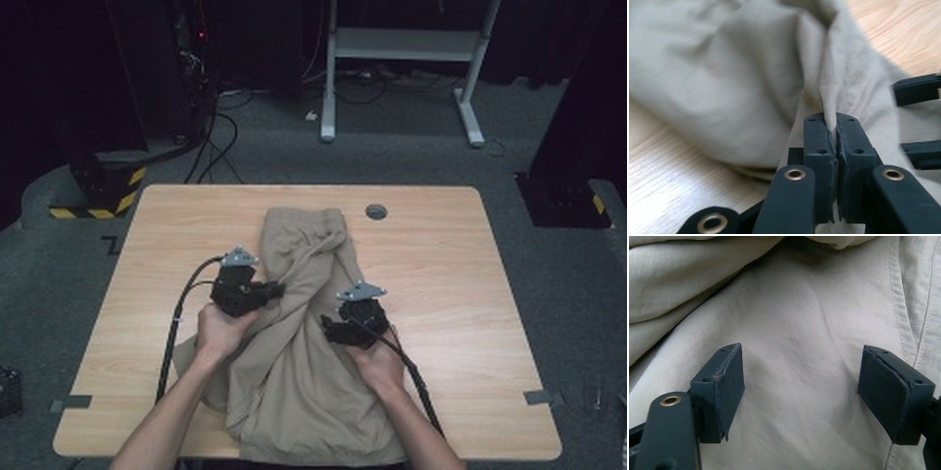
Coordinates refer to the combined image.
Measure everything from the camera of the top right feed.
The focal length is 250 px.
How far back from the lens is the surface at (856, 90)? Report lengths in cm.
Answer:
13.9 cm, roughly.
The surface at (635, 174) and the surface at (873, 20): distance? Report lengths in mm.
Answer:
That's roughly 286 mm.
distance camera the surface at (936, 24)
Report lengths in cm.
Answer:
I'd say 32.6 cm.
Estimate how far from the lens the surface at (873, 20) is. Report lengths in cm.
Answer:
Its depth is about 29.9 cm.
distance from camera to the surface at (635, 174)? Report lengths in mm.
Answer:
I'd estimate 153 mm.
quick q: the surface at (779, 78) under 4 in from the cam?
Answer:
No
